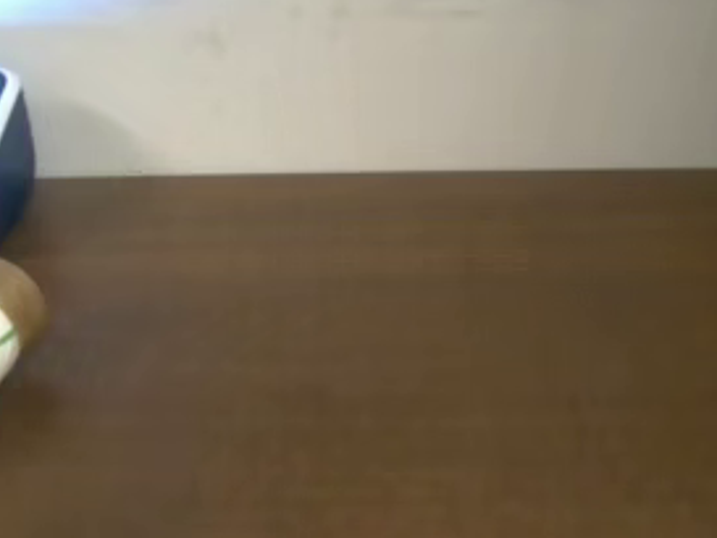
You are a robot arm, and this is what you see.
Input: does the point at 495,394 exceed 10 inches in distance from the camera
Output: yep
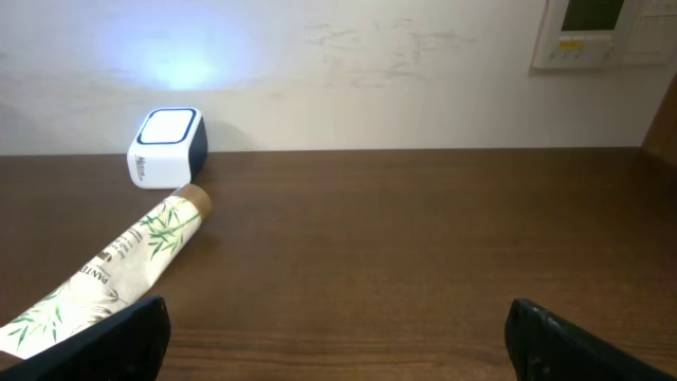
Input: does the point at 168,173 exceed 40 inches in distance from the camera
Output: nope
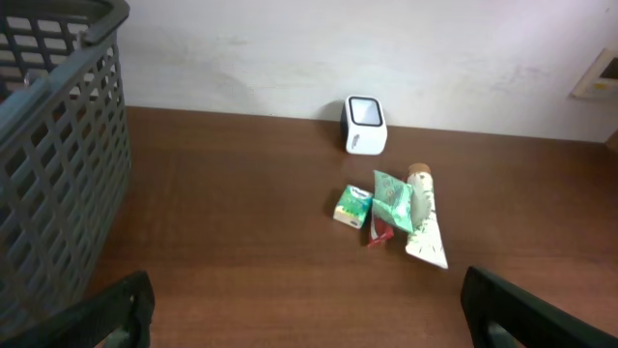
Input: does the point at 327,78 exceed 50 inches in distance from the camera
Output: nope
